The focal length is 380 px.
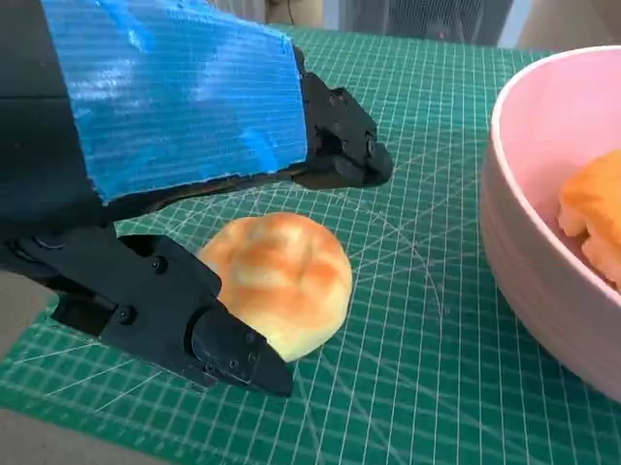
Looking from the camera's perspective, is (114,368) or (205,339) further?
(114,368)

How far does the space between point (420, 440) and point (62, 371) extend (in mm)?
172

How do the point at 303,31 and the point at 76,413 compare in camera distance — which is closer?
the point at 76,413

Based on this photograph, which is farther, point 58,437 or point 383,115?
point 383,115

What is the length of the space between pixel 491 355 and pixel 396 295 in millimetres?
54

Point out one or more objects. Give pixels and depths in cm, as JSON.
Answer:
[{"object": "bowl", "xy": [544, 272], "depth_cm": 11.8}, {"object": "roll", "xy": [282, 280], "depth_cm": 16.7}]

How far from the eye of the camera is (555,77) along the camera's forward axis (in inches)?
7.65

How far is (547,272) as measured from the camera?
11.7cm

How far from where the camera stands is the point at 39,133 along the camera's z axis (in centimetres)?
5.0

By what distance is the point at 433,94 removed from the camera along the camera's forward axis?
336 mm

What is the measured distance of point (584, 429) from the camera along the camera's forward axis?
16.5 cm

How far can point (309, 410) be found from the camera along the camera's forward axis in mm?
173

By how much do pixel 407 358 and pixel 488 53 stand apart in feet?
1.123

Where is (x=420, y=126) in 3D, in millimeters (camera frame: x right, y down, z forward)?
(90, -88, 307)

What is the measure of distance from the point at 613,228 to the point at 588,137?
0.234 feet

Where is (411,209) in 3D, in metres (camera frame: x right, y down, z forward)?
(0.067, -0.017, 0.249)

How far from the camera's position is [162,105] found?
0.060 meters

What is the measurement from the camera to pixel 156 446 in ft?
0.538
